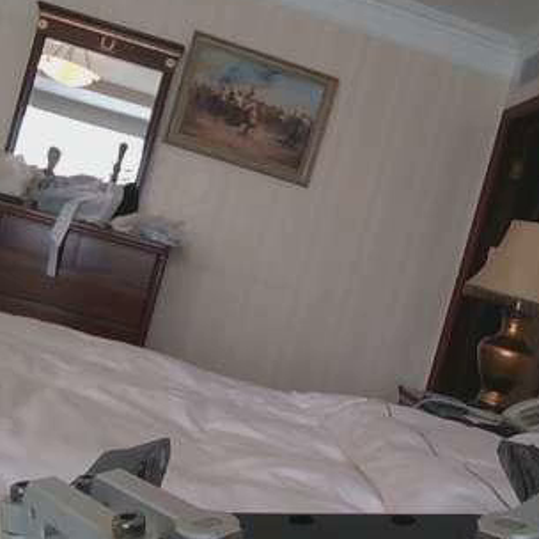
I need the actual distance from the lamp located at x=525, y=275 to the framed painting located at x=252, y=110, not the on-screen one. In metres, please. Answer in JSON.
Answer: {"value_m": 1.878}
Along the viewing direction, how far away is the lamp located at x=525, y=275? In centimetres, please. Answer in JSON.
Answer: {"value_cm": 252.8}
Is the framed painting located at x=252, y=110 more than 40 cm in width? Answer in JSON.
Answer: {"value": true}
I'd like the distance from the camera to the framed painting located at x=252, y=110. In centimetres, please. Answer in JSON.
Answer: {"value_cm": 375.8}
